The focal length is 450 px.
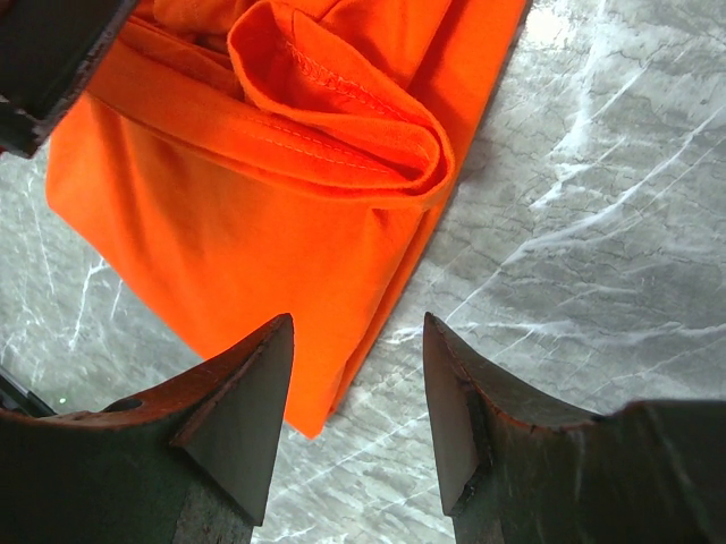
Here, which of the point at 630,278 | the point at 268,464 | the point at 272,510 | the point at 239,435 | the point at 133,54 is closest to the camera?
the point at 239,435

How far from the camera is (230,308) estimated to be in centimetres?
23.4

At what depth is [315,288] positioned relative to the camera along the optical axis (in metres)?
0.201

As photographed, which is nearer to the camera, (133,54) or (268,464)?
(268,464)

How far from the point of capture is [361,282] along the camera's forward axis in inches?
7.27

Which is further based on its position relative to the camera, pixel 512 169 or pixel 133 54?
pixel 133 54

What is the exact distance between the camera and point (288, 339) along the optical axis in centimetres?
14.2

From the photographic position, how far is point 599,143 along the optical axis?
13.8 centimetres

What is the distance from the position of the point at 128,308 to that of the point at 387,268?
0.219 meters

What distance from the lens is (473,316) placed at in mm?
181

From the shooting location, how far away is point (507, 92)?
146mm

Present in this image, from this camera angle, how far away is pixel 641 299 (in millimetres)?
149

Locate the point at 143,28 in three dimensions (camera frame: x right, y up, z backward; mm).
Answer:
(-87, 92, -167)

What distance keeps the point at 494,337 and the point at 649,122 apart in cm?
9.2

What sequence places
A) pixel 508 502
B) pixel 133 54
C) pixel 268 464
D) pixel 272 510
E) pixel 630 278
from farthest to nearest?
pixel 272 510, pixel 133 54, pixel 630 278, pixel 268 464, pixel 508 502

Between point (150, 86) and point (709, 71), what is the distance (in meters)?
0.190

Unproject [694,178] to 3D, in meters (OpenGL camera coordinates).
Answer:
(0.095, 0.027, -0.130)

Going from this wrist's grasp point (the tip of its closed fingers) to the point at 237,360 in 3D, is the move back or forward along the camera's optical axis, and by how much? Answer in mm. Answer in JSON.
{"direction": "back", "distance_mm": 49}

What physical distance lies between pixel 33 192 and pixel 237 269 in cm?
20.1

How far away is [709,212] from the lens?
0.131 meters

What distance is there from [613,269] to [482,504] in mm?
109

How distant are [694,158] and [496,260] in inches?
2.68

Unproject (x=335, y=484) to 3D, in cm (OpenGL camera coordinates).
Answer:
(-2.2, -12.9, -26.6)

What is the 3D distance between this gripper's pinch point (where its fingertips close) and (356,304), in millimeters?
41

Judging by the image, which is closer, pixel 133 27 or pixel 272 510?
pixel 133 27

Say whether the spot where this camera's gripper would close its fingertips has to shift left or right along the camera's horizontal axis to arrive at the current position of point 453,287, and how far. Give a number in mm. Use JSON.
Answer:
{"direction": "right", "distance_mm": 38}

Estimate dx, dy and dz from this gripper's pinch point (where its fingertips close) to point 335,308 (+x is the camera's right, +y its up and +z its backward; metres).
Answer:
(-0.011, 0.001, -0.048)
